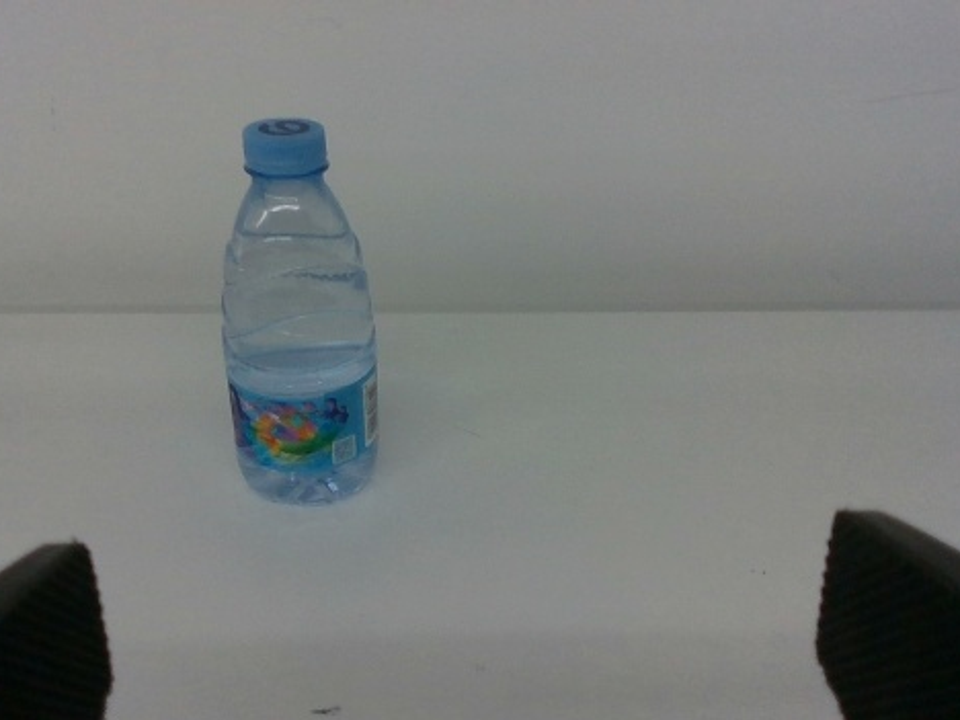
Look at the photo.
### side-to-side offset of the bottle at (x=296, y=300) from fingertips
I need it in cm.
5.8 centimetres to the left

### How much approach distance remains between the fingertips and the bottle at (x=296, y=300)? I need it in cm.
24.9 centimetres

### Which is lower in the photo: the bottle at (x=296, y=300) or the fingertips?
the fingertips

